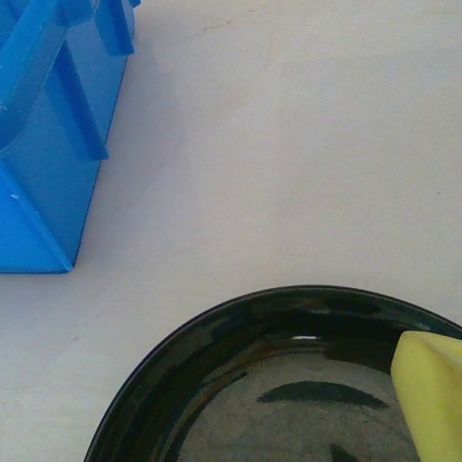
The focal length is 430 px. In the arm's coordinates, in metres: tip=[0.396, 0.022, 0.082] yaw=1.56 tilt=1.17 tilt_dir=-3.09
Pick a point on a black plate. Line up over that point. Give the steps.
Black plate: pixel (276, 375)
Where the gripper would land: (210, 425)
Offset right in the picture ≈ 0.025 m
Offset up in the picture ≈ 0.015 m
Picture right, in the arm's axes = (cos(yaw), sin(yaw)) = (cos(1.56), sin(1.56)) = (0.011, 1.000)
Picture up, in the arm's axes = (-sin(yaw), cos(yaw)) = (-1.000, 0.011)
Move = offset right × picture right + offset up × picture up = 0.025 × (0.011, 1.000) + 0.015 × (-1.000, 0.011) = (-0.015, 0.025) m
Target = tip + move = (0.396, 0.022) + (-0.015, 0.025) = (0.381, 0.047) m
Distance to move = √((-0.015)² + 0.025²) = 0.029 m
Lined up already (within 0.02 m)? 0.029 ≥ 0.02, so no
